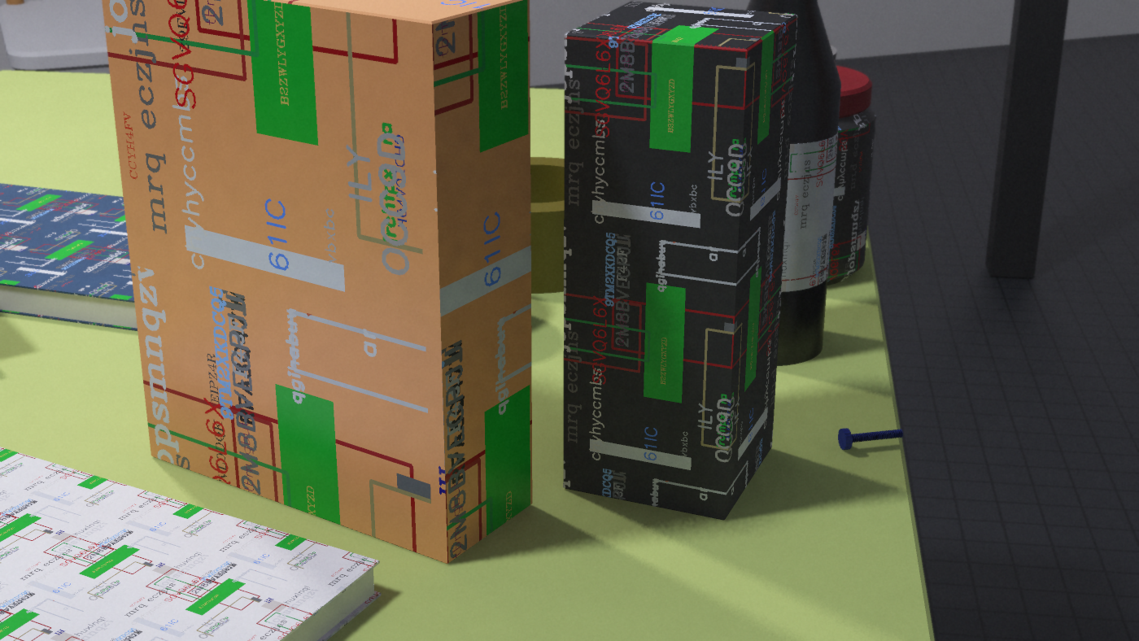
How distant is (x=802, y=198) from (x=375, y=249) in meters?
0.258

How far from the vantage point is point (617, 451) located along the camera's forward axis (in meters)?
0.643

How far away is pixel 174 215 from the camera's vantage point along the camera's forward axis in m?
0.627

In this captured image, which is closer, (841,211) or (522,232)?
(522,232)

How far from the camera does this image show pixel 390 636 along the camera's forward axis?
55.7 centimetres

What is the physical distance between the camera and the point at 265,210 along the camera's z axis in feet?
1.957

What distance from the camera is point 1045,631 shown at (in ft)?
5.527

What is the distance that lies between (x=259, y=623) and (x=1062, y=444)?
1.746m

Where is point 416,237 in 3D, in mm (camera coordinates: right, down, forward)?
(-55, -30, 558)

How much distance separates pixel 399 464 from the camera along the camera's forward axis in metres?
0.600

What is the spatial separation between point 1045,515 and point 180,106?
1.545 meters

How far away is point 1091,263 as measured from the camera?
9.072 ft

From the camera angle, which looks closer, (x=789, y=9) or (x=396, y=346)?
(x=396, y=346)

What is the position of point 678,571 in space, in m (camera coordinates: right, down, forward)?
(0.042, 0.097, 0.599)

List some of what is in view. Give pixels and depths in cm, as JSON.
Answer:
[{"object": "bolt", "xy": [850, 438], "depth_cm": 69.0}]

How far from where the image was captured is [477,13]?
544 millimetres

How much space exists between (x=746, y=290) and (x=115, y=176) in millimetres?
611

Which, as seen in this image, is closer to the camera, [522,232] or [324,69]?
[324,69]
